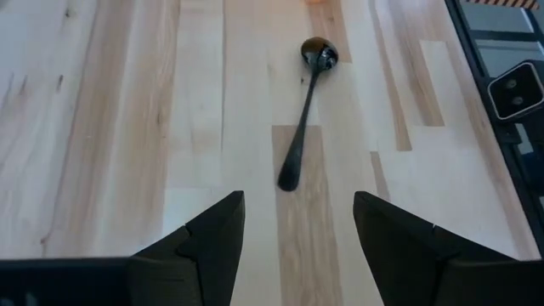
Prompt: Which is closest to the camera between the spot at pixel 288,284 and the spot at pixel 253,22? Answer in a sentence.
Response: It looks like the spot at pixel 288,284 is nearer.

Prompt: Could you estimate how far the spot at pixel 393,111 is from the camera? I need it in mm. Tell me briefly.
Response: Close to 273 mm.

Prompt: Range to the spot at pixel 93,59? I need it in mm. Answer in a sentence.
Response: It's 247 mm away.

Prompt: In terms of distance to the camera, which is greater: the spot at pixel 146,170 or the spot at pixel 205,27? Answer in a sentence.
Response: The spot at pixel 205,27 is the more distant one.

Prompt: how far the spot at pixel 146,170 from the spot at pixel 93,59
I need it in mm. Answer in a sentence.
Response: That's roughly 120 mm.

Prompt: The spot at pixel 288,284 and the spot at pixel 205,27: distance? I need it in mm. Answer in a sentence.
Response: It's about 250 mm.

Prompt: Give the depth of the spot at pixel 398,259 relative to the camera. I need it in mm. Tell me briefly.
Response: 75 mm from the camera.

